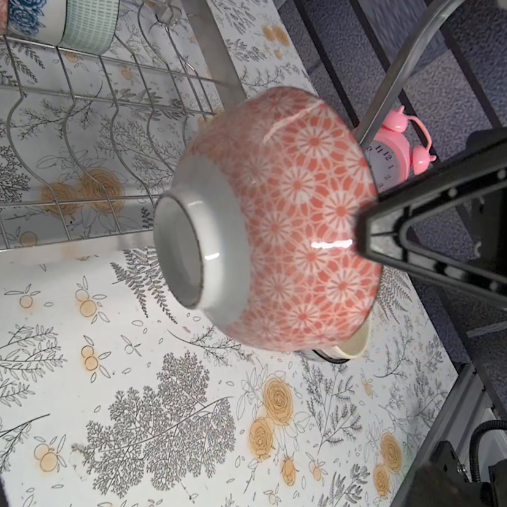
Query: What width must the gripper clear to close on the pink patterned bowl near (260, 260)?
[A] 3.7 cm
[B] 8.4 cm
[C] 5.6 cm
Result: [B] 8.4 cm
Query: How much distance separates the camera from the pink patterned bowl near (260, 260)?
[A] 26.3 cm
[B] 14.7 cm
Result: [B] 14.7 cm
